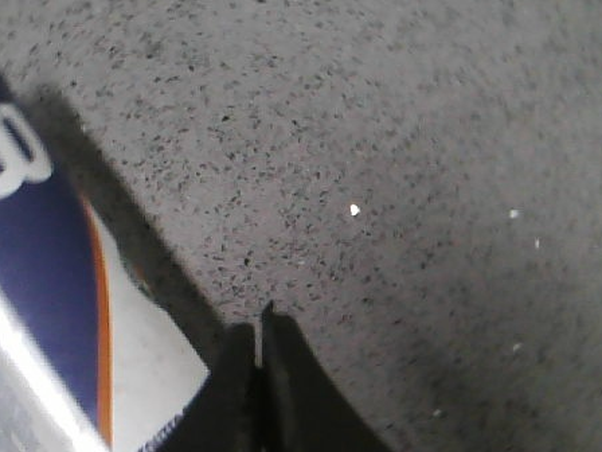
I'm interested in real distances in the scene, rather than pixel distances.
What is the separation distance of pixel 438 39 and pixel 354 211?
8.3 cm

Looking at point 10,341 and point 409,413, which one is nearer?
point 10,341

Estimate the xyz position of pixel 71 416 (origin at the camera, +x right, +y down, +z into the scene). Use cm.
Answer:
(-6.2, 5.1, 17.8)

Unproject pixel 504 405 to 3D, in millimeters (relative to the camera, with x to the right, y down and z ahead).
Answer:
(83, 73, 284)

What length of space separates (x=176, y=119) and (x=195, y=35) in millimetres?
37

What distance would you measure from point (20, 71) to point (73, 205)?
10.2cm

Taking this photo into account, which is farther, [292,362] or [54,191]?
[54,191]

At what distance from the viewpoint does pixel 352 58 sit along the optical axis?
283 millimetres

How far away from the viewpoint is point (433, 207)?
28.4cm

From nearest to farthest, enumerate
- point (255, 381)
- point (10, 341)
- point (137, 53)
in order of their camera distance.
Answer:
point (255, 381), point (10, 341), point (137, 53)

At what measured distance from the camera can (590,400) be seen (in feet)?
0.945

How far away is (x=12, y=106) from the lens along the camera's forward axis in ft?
0.654

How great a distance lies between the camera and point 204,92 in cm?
27.5

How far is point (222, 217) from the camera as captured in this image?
27.5 cm

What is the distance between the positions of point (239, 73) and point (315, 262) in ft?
0.282

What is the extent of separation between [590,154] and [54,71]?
22.9 centimetres

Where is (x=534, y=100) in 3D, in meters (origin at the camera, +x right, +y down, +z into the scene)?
(0.099, -0.054, 0.291)

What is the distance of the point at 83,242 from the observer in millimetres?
193

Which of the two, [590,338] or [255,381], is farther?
[590,338]

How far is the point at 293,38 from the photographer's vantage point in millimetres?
280

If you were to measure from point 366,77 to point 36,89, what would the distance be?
0.456 feet

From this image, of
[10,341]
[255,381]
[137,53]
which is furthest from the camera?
[137,53]

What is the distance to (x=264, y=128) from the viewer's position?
0.277 m
